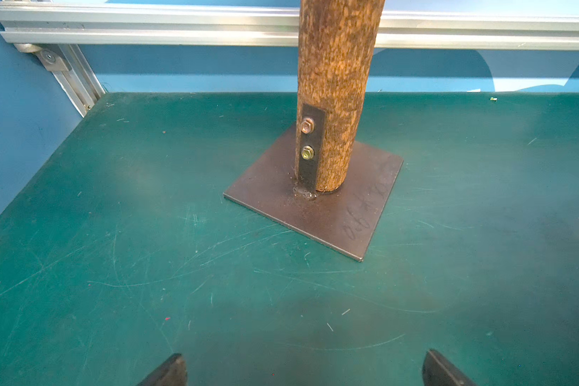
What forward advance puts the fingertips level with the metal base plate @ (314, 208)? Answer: 138 mm.
